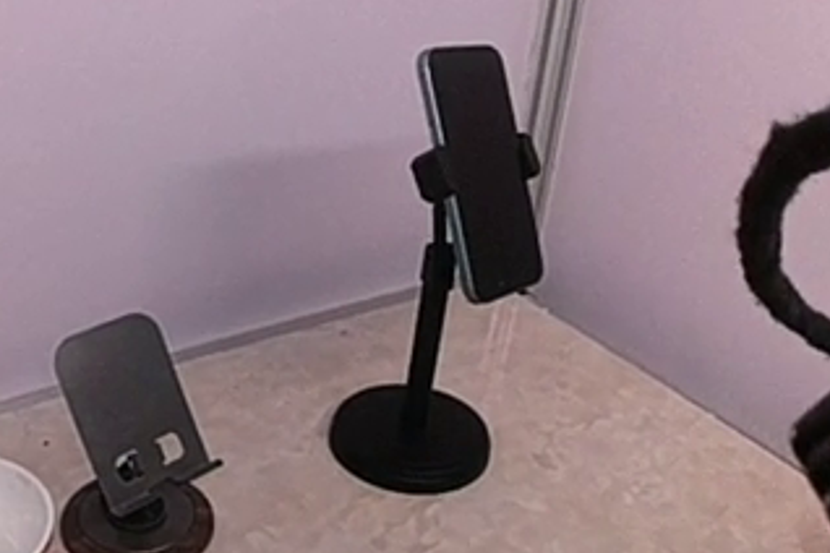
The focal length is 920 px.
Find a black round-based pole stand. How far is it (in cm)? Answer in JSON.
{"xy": [437, 457], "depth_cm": 62.3}
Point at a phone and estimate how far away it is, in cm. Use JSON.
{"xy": [468, 92], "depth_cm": 49.6}
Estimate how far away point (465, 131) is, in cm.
49.6
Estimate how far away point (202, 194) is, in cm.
68.3
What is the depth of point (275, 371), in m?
0.709
